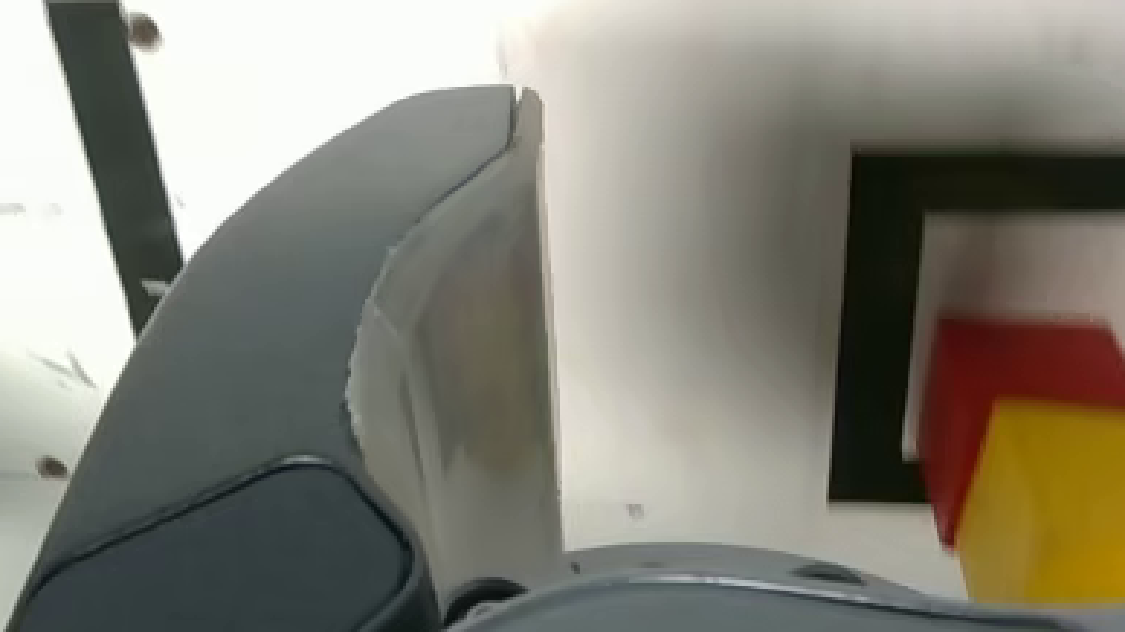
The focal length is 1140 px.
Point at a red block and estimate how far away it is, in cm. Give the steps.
Position in the image: (984, 360)
Opposite edges: (920, 450), (1102, 326)
Apparent size = √((1102 - 920)² + (450 - 326)²) = 220 px
True size ≈ 5.2 cm
Distance from the camera = focal length · true size / apparent size = 1140 · 5.2 / 220 = 26.9 cm
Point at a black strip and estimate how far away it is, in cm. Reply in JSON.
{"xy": [88, 21], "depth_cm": 27.4}
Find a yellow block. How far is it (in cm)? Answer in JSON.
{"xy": [1094, 505], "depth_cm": 21.4}
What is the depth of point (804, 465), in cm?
30.4
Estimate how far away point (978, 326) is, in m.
0.273
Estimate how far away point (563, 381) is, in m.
0.302
